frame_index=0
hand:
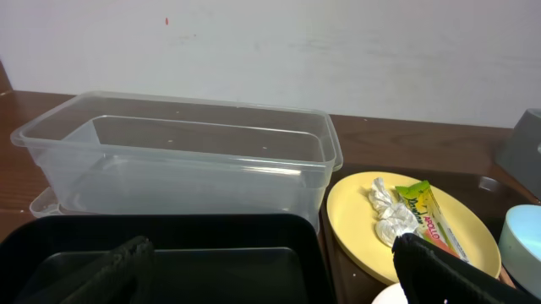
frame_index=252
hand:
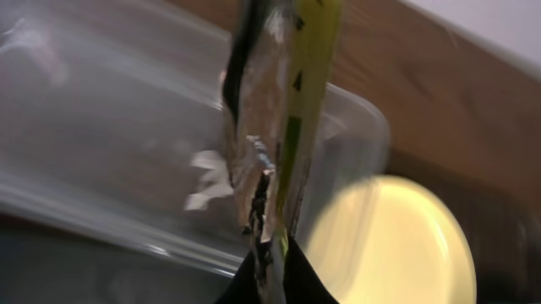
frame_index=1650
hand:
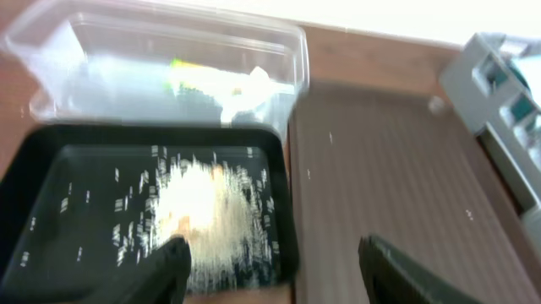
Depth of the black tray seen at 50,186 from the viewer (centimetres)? Close to 28.9 centimetres.
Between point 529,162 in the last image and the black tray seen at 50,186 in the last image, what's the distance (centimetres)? Around 58.8 centimetres.
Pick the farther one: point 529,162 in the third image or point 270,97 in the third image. Point 529,162 in the third image is more distant.
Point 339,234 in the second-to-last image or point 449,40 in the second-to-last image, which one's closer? Point 339,234 in the second-to-last image is closest.
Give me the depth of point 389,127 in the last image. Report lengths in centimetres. Its depth is about 43.5 centimetres.
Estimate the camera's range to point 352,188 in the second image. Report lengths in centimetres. Around 26.8 centimetres.
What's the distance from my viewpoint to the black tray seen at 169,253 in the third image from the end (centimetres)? The black tray seen at 169,253 in the third image from the end sits about 27.4 centimetres away.
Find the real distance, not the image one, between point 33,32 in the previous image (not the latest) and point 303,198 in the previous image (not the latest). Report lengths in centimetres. Approximately 28.0 centimetres.
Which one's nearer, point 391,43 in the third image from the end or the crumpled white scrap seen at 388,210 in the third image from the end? It looks like the crumpled white scrap seen at 388,210 in the third image from the end is nearer.
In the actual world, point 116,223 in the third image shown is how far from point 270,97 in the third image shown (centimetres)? Looks like 20.8 centimetres.
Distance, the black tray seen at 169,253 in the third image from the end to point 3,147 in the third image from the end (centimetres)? Around 34.7 centimetres, point to point.
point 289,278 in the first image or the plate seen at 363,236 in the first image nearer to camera That's point 289,278 in the first image.
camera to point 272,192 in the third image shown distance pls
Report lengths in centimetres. 32.9 centimetres or so.
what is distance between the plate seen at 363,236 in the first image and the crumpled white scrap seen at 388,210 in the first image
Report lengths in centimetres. Approximately 4.1 centimetres.
